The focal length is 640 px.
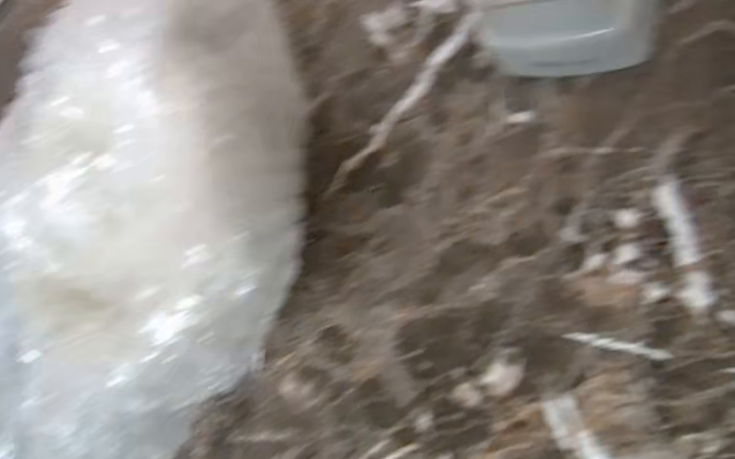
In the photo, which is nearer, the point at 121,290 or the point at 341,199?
the point at 121,290

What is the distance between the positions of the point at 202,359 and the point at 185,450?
0.340 feet

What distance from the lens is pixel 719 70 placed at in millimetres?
185

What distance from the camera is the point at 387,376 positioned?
9.41 inches

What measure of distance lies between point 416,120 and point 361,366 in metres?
0.090

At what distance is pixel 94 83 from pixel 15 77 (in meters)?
0.222

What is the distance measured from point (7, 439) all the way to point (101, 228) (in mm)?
100

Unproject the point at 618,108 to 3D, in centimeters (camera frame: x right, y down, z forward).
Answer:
(8.1, -3.6, 20.0)

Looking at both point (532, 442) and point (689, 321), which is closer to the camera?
point (689, 321)

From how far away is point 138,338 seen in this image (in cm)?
20.3

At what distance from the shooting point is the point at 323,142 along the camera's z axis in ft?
0.872

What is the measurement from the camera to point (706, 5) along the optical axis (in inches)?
7.40

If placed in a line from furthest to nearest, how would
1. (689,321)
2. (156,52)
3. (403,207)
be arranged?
(403,207)
(156,52)
(689,321)

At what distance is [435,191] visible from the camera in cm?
23.4

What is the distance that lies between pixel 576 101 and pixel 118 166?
0.507 feet

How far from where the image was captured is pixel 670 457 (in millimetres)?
183

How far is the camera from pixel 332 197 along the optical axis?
26.1 centimetres

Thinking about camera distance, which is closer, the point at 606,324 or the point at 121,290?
the point at 606,324

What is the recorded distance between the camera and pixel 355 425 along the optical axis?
245 millimetres

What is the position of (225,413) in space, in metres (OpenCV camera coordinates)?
(-0.061, 0.075, 0.283)

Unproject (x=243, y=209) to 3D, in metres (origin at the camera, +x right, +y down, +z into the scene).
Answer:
(-0.037, -0.006, 0.197)

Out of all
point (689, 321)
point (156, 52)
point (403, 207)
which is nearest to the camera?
point (689, 321)

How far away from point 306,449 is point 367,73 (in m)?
0.143
